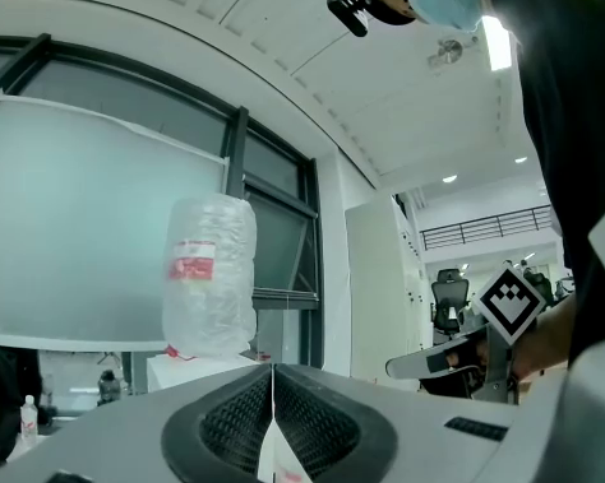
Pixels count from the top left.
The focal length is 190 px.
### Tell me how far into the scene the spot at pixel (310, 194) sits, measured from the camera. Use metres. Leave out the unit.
2.17

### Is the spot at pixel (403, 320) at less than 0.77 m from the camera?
no

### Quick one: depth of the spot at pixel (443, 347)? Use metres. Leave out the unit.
0.18

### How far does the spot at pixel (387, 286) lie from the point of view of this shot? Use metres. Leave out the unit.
1.41

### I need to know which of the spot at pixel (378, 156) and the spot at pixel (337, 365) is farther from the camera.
spot at pixel (378, 156)

